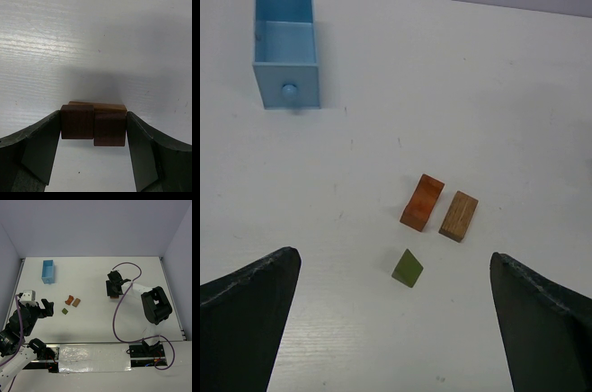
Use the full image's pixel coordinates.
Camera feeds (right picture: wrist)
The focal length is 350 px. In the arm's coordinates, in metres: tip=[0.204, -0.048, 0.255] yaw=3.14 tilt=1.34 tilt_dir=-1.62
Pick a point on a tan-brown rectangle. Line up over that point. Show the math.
Tan-brown rectangle: pixel (459, 216)
Spot straight below the gripper: (355, 337)
Gap right in the image ≈ 0.115 m
Gap up in the image ≈ 0.143 m
Image right, in the arm's axes = (cos(yaw), sin(yaw)) = (cos(3.14), sin(3.14)) = (-1.000, 0.002)
Image up, in the arm's axes = (-sin(yaw), cos(yaw)) = (-0.002, -1.000)
Move = gap right × image right + gap up × image up = 0.115 × (-1.000, 0.002) + 0.143 × (-0.002, -1.000) = (-0.115, -0.143) m
Target = tip + move = (0.204, -0.048) + (-0.115, -0.143) = (0.089, -0.191) m
Distance to move = √((-0.115)² + (-0.143)²) = 0.184 m
Lined up to begin with (within 0.02 m)? 0.184 ≥ 0.02, so no
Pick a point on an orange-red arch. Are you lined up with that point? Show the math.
Orange-red arch: pixel (422, 201)
Spot straight below the gripper: (355, 337)
Gap right in the image ≈ 0.069 m
Gap up in the image ≈ 0.158 m
Image right, in the arm's axes = (cos(yaw), sin(yaw)) = (cos(3.14), sin(3.14)) = (-1.000, 0.002)
Image up, in the arm's axes = (-sin(yaw), cos(yaw)) = (-0.002, -1.000)
Move = gap right × image right + gap up × image up = 0.069 × (-1.000, 0.002) + 0.158 × (-0.002, -1.000) = (-0.069, -0.158) m
Target = tip + move = (0.204, -0.048) + (-0.069, -0.158) = (0.135, -0.206) m
Distance to move = √((-0.069)² + (-0.158)²) = 0.172 m
Lined up (within 0.02 m)? 0.172 ≥ 0.02, so no
